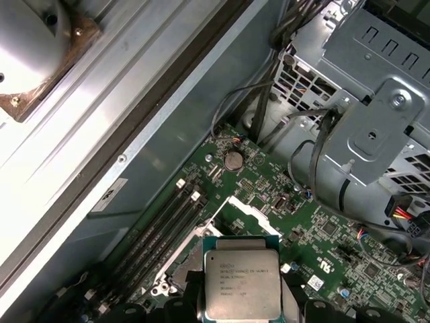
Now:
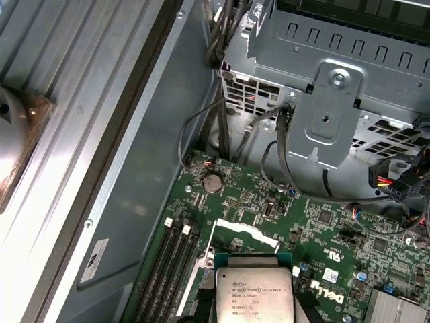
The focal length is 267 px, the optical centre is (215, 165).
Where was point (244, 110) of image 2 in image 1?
[287, 100]
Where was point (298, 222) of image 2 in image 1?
[302, 224]
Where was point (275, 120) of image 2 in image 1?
[314, 120]
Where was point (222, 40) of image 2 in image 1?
[298, 21]
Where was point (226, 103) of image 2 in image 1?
[272, 87]
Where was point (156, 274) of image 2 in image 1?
[153, 228]
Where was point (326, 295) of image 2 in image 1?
hidden
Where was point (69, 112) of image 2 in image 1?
[114, 44]
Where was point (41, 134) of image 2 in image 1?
[80, 57]
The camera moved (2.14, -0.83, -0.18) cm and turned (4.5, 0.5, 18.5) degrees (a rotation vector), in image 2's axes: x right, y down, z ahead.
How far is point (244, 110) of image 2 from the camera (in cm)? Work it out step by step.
In image 1: (287, 100)
Lens distortion: small
Corrected for the turn = (287, 100) rotated by (-4.5, -0.5, -18.5) degrees = (263, 103)
Disparity in x = 263 - 244 = 19 px
Pixels from centre = 263 - 215 = 48 px
Depth = (focal length × move right - pixels from centre × move ahead) / disparity = (267 × 2.14 - 48 × (-0.18)) / 19 = (571.38 - (-8.64)) / 19 = 580.02 / 19 = 30.5 cm
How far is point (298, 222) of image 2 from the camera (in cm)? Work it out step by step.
In image 1: (302, 224)
Lens distortion: small
Corrected for the turn = (302, 224) rotated by (-4.5, -0.5, -18.5) degrees = (319, 215)
Disparity in x = 319 - 298 = 21 px
Pixels from centre = 319 - 215 = 104 px
Depth = (focal length × move right - pixels from centre × move ahead) / disparity = (267 × 2.14 - 104 × (-0.18)) / 21 = (571.38 - (-18.72)) / 21 = 590.1 / 21 = 28.1 cm
